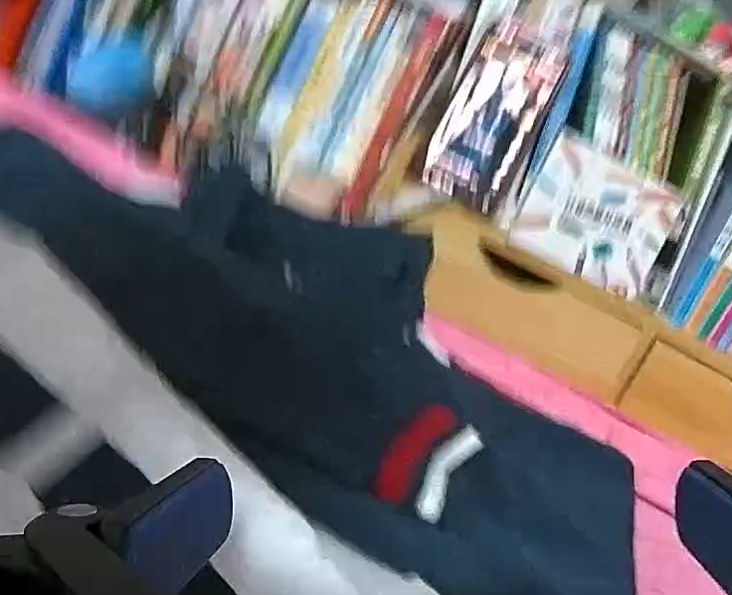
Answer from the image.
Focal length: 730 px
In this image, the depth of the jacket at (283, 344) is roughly 375mm.
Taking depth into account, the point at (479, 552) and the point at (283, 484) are 89mm apart.
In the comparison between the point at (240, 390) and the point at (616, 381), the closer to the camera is the point at (240, 390).
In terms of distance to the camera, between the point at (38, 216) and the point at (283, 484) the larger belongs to the point at (38, 216).
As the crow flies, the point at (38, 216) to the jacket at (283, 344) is 151mm.
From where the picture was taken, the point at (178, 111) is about 636mm away.
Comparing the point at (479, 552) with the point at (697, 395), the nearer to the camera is the point at (479, 552).
